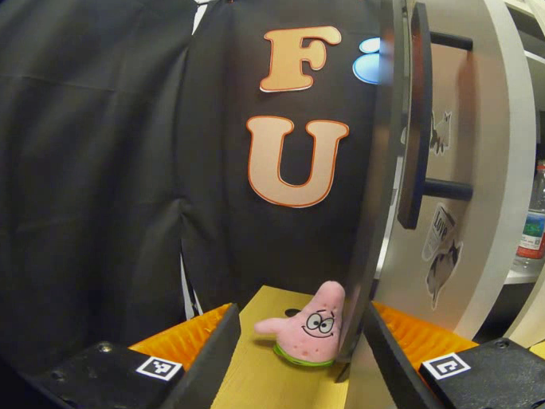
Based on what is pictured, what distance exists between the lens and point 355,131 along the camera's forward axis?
27.17 inches

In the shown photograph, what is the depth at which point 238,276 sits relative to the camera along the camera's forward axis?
0.905 meters

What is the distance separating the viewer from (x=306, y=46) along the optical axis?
690 mm

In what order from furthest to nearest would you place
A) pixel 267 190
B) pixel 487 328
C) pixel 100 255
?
pixel 267 190
pixel 100 255
pixel 487 328

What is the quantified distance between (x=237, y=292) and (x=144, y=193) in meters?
0.531

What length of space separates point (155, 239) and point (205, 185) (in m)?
0.268

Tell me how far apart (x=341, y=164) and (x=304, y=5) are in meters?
0.705

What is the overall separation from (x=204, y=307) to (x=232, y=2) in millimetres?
1435

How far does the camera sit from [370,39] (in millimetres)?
619

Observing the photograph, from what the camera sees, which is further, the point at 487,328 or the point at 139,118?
the point at 139,118

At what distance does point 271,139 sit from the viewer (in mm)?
768

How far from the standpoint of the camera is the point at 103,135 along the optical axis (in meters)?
0.561

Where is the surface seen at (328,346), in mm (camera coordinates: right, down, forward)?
(94, 306, 404)

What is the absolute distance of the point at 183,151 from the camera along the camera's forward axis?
80.6 cm

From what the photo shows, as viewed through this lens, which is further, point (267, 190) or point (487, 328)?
point (267, 190)

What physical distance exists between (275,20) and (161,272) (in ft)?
3.585

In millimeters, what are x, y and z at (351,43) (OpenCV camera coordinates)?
(241, -591, 641)

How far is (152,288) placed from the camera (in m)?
0.762

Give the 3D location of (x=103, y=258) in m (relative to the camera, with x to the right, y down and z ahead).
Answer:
(-0.490, 0.183, 0.600)

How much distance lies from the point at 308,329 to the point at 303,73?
793 millimetres

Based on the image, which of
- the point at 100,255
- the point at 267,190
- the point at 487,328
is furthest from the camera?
the point at 267,190

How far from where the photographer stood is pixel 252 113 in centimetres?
78.0

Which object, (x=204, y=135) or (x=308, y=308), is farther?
(x=204, y=135)
